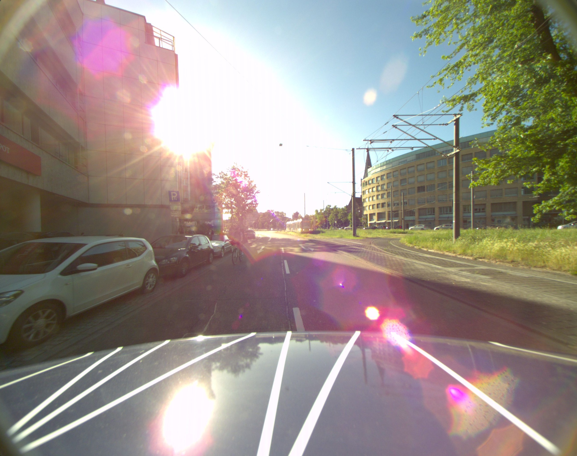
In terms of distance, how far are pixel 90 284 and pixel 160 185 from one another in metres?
15.2

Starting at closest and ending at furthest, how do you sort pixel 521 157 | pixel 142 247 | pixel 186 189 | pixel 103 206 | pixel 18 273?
pixel 18 273
pixel 142 247
pixel 521 157
pixel 103 206
pixel 186 189

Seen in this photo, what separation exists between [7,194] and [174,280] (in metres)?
11.2

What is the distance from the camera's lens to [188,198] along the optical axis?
151 ft

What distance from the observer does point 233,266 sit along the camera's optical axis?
8965 mm

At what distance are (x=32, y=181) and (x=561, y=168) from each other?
74.5ft

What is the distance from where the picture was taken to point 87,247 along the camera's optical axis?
157 inches

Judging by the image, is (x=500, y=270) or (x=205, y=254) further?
(x=205, y=254)

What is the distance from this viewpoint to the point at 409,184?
221 ft

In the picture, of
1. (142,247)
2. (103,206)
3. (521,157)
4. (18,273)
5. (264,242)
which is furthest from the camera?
(264,242)

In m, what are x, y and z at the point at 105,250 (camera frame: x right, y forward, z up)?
(-3.79, 4.16, -0.41)

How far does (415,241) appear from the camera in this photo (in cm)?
1407

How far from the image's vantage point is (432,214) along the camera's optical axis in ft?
205

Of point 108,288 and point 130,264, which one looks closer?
point 108,288

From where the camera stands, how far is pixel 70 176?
40.6 ft

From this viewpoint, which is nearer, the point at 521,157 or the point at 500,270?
the point at 500,270

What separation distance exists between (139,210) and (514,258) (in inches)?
850

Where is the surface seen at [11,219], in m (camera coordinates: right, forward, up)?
(-17.96, 13.08, 0.70)

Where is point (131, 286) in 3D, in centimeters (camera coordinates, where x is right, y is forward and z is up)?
(-363, 465, -129)

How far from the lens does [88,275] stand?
3.43 metres

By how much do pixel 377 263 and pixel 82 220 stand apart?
1949 cm

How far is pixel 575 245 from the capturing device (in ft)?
23.9

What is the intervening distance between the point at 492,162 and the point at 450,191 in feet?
213
